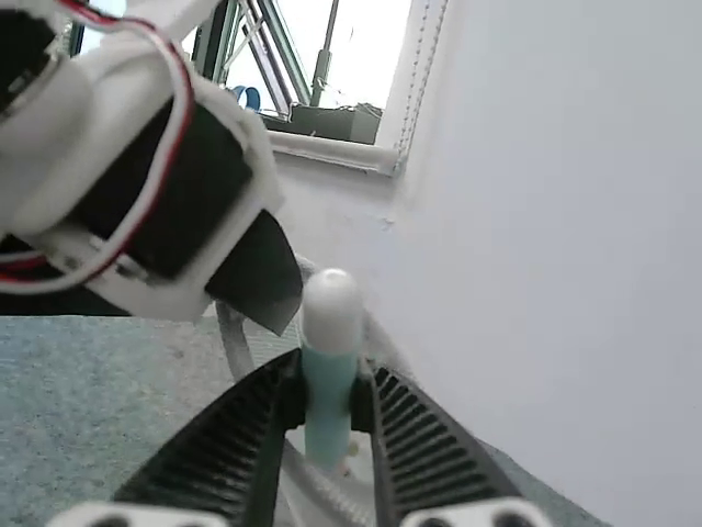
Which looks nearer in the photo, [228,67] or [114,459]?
[114,459]

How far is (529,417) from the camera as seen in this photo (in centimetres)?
44.2

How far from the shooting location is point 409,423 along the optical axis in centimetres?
10.2

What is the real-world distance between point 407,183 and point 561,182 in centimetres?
17.6

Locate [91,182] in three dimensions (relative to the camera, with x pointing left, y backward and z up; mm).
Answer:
(55, -100, 16)

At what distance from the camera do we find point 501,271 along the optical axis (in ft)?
1.56

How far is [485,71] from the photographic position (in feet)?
1.69

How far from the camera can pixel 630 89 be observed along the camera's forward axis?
16.38 inches

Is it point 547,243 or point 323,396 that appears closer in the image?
point 323,396

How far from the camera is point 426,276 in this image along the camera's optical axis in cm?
53.4

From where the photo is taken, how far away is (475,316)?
0.49 metres

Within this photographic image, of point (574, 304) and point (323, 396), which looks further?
point (574, 304)

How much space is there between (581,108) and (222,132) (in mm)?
419

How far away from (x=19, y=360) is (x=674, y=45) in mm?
591

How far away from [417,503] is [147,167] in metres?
0.08

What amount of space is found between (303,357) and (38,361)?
0.39 metres

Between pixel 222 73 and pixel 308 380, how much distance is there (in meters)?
1.26

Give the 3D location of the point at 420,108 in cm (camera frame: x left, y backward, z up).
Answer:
(-6.8, -56.8, 17.9)

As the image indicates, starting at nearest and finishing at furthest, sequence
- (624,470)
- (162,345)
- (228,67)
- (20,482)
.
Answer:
(20,482) < (624,470) < (162,345) < (228,67)

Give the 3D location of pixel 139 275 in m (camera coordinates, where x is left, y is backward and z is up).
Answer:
(0.048, -0.108, -0.002)

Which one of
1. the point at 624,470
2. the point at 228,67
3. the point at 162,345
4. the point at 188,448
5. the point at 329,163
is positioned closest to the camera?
the point at 188,448

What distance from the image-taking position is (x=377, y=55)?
2.606ft

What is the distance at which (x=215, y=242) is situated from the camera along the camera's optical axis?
4.47 inches
